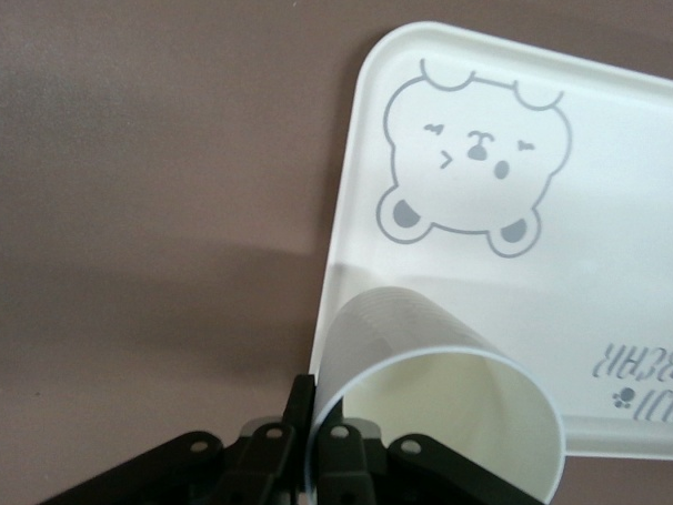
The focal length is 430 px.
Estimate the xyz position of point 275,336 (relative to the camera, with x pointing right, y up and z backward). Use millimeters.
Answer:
(-32, -45, -231)

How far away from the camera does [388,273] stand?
228 mm

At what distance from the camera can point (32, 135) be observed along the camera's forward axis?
0.633 ft

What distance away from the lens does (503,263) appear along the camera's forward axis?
23.7 cm

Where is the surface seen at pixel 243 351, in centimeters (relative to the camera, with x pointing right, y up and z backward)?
(-5.0, -5.3, -23.1)

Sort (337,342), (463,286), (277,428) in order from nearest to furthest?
(277,428)
(337,342)
(463,286)

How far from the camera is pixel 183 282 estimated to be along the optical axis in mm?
218

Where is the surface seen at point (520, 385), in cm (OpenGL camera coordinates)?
(6.5, -4.7, -15.1)

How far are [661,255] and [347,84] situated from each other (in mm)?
210

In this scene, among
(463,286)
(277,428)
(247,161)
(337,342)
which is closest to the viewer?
(277,428)

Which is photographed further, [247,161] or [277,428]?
[247,161]

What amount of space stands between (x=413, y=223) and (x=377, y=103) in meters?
0.063

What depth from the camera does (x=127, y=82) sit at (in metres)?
0.193

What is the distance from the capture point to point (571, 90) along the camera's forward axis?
0.218m

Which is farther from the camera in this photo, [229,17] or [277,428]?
[229,17]

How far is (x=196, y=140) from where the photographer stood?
203 mm

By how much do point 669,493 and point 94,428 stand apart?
38.1cm

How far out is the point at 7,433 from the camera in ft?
0.733

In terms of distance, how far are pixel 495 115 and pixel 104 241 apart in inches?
7.97

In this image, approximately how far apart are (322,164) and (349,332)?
86 mm

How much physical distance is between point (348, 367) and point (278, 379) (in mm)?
110

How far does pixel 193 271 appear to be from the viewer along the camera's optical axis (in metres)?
0.217

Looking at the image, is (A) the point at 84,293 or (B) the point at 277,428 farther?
(A) the point at 84,293
